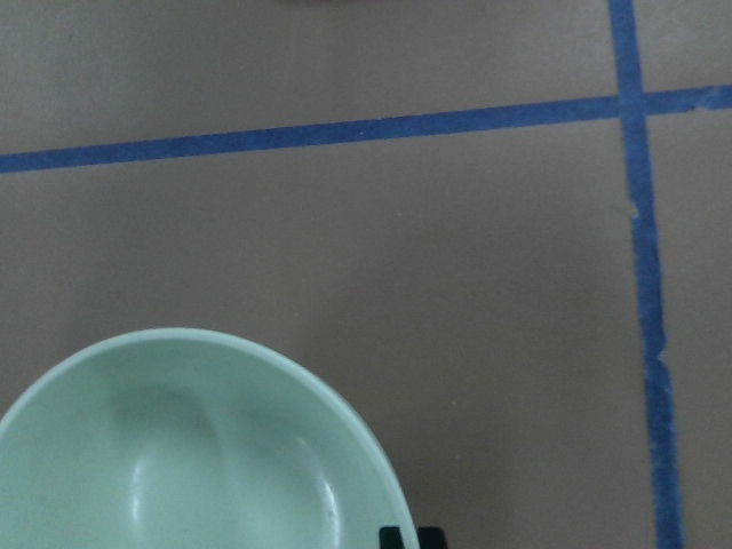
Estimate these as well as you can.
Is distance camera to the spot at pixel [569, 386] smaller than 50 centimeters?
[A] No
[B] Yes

[B]

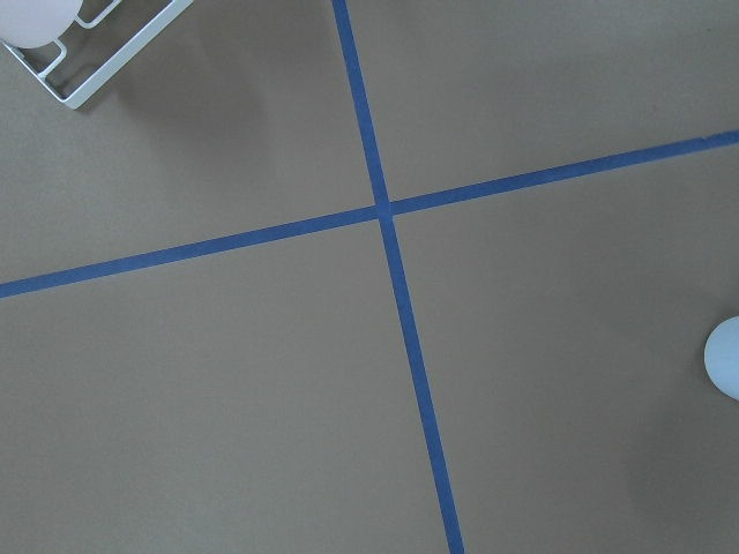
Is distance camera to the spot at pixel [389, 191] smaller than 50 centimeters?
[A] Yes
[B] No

[A]

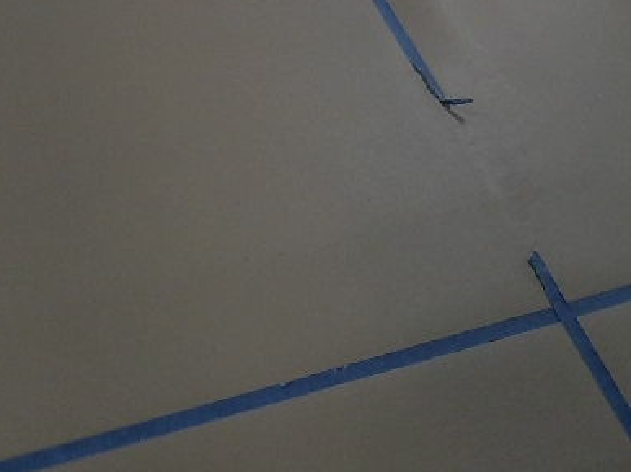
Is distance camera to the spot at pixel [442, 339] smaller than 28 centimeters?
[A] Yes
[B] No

[B]

